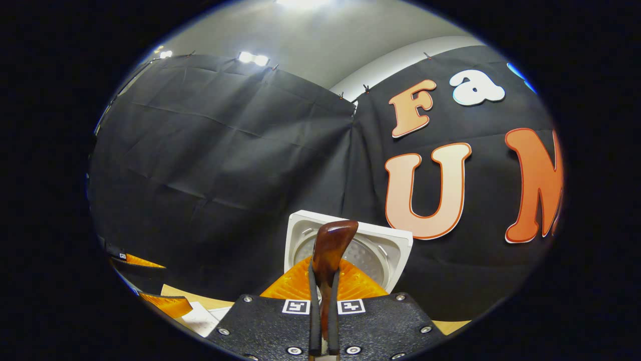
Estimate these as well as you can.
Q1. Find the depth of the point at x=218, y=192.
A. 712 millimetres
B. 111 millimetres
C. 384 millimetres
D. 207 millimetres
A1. A

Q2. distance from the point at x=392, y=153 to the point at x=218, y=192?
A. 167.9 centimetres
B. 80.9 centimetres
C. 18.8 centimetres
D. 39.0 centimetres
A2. B

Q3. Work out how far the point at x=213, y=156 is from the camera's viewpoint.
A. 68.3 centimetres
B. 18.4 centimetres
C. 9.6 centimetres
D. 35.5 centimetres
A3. A

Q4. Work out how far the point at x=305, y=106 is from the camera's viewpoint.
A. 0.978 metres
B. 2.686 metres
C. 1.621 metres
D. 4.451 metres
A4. A

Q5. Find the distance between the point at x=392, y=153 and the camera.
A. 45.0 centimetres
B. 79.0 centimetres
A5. A

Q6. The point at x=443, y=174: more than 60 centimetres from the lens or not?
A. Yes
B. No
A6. B

